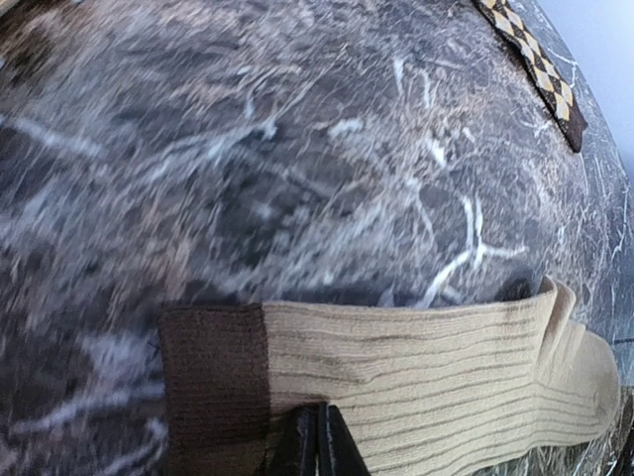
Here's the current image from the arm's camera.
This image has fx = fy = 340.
Question: Depth to the spot at pixel (x=300, y=162), please.
Answer: about 11.3 centimetres

Question: Quick one: depth of the spot at pixel (x=248, y=251)?
Answer: about 10.0 centimetres

Question: The spot at pixel (x=458, y=251) further away than the spot at pixel (x=128, y=82)? (yes/no)
Answer: yes

Question: is the spot at pixel (x=237, y=287) nearer to camera compared to the spot at pixel (x=431, y=300)
(yes/no)
Answer: yes

Question: Estimate the camera's range to the spot at pixel (x=414, y=175).
Answer: about 13.3 centimetres

Question: Give me the direct distance from the spot at pixel (x=300, y=162) to the spot at pixel (x=414, y=175).
Answer: about 5.0 centimetres

Question: Next, the distance between the spot at pixel (x=237, y=287) and the spot at pixel (x=248, y=251).
Answer: about 1.1 centimetres

